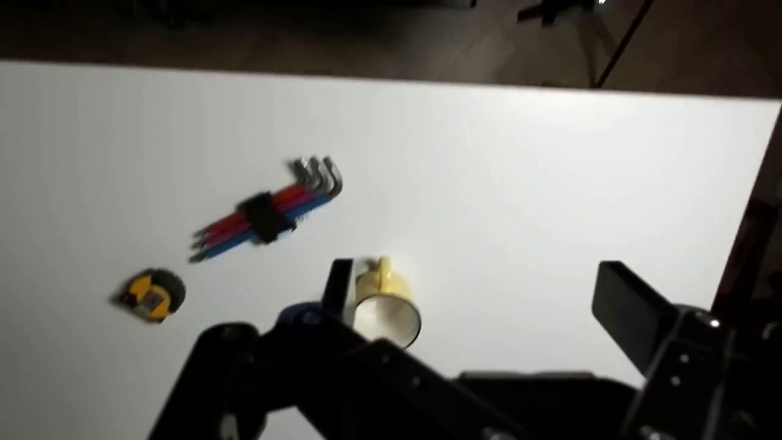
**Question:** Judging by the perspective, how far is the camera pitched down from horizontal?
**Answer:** 69 degrees

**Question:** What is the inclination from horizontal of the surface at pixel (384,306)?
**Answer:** 4 degrees

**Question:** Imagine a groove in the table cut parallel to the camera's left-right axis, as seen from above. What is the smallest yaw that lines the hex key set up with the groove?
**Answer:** 35 degrees

